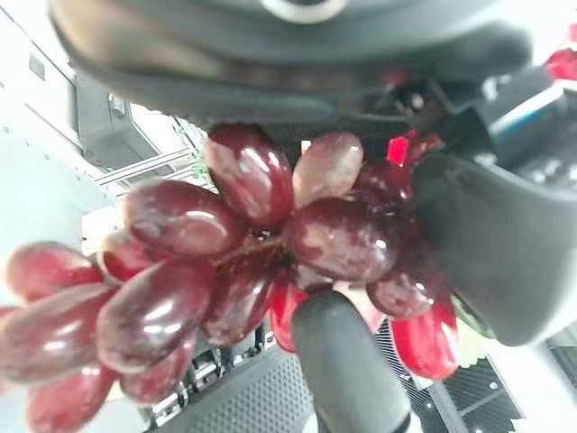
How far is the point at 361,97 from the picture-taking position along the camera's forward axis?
54 mm

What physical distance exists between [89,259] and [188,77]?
0.204 feet

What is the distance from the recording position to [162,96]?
48mm

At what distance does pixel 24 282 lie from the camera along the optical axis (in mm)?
66

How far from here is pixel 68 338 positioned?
6.2 centimetres

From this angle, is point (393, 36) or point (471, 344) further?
point (471, 344)

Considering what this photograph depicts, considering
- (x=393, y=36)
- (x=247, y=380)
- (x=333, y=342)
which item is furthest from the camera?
(x=247, y=380)

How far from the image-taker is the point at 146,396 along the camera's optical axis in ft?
0.318

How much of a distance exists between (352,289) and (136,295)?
60 mm

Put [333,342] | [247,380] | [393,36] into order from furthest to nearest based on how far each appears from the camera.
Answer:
[247,380]
[333,342]
[393,36]

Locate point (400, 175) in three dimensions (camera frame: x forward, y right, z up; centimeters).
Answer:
(6.8, 2.5, 1.2)

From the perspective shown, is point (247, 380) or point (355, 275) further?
point (247, 380)

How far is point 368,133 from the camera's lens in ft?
0.222

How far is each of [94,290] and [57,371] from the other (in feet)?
0.068

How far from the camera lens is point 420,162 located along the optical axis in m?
0.061

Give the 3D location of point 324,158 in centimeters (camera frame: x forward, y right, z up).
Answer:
(6.5, 0.5, 1.6)

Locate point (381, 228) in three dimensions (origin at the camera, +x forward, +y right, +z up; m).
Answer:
(0.063, 0.018, -0.001)

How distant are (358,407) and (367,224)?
0.124 ft

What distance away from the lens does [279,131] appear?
6.6cm

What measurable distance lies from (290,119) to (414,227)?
1.61 inches

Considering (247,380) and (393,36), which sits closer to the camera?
(393,36)

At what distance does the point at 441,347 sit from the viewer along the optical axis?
7.1cm
